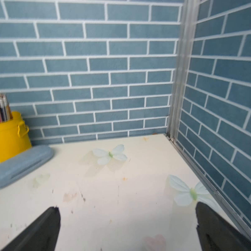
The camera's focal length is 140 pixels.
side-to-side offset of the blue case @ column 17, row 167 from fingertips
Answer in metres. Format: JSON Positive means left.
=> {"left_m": 0.269}
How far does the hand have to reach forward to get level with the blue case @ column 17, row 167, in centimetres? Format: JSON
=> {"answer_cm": 21.3}
